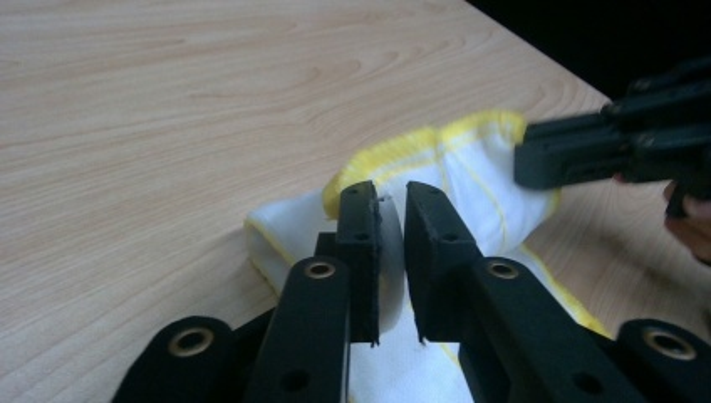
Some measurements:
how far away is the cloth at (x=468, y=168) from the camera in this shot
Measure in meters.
0.157 metres.
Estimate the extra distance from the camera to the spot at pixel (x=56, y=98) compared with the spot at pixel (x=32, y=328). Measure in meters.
0.064 metres.
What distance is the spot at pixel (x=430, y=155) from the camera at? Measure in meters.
0.149 metres.
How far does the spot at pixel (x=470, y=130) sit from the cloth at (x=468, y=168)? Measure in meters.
0.019 metres.
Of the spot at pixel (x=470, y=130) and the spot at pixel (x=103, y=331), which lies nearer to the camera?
The spot at pixel (x=103, y=331).
